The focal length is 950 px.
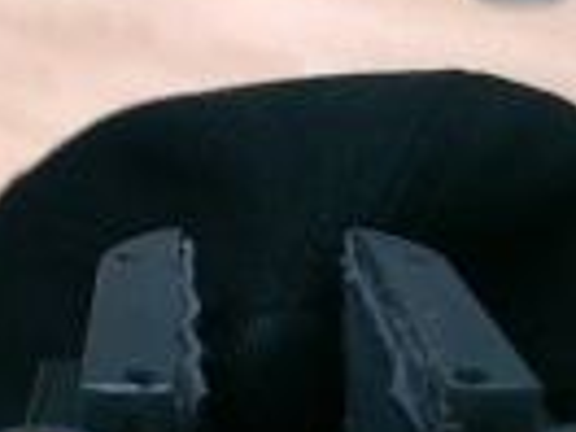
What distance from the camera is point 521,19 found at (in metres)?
0.42

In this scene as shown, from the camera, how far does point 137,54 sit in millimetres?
415

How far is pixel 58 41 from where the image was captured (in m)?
0.42

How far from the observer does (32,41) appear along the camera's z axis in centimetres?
42.5

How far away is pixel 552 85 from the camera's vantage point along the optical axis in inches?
15.39

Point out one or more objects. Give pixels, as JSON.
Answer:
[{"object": "cap", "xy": [416, 176]}]

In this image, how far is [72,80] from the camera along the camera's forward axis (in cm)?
40.3

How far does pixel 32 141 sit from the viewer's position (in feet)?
1.23
